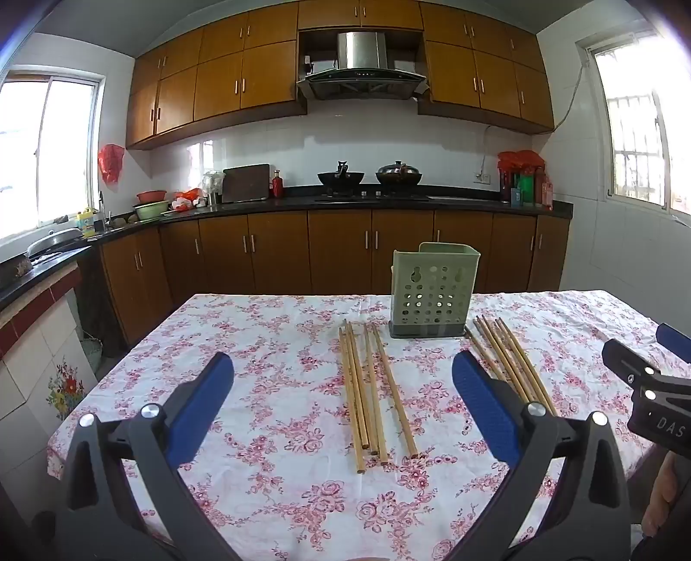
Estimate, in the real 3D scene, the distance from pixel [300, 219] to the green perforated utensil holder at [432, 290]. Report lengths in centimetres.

128.0 centimetres

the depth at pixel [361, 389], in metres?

It's about 0.307 metres away.

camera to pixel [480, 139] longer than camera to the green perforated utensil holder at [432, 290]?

yes

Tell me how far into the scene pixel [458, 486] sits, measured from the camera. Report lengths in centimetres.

Around 17.1 centimetres.

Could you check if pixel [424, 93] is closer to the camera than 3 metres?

yes

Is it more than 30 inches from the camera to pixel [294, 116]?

yes

